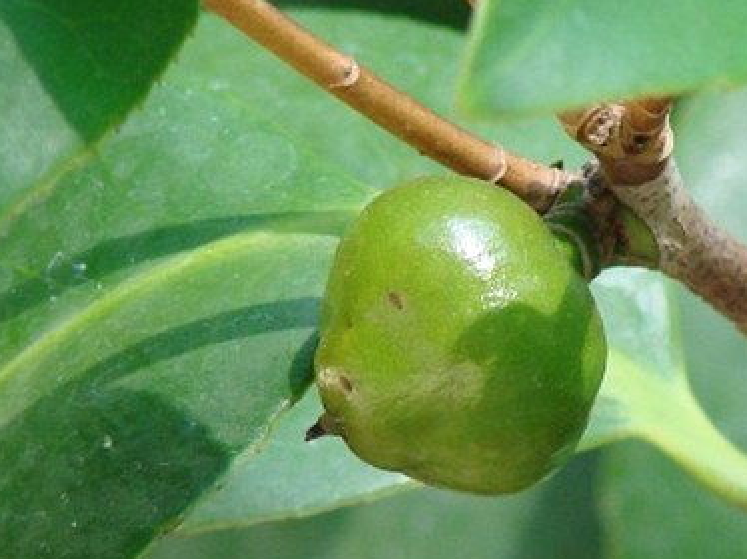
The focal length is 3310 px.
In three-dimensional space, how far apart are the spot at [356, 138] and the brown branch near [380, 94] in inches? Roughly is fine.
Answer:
3 inches.
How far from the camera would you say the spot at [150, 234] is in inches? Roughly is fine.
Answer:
11 inches.
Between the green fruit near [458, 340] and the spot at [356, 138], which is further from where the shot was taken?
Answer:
The spot at [356, 138].
